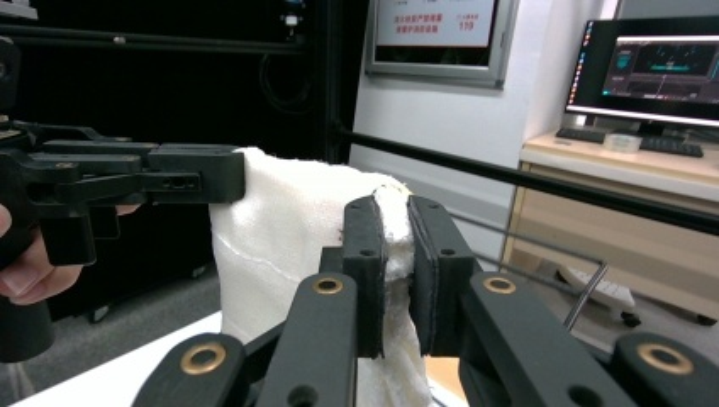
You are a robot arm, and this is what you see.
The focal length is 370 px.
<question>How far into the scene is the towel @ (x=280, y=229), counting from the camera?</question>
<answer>6.2 in</answer>
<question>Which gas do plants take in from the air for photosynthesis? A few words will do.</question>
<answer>Carbon dioxide.</answer>
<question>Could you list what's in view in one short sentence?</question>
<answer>There are two black grippers, a white cloth, part of a person's hand, a desk with a monitor and keyboard, a framed sign or screen on the wall, and black metal rails.</answer>
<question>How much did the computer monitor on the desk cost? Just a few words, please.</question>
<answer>Can't tell from the photo.</answer>
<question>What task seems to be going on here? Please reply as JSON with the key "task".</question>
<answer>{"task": "holding up a white cloth with two grippers, perhaps to fold or spread it"}</answer>
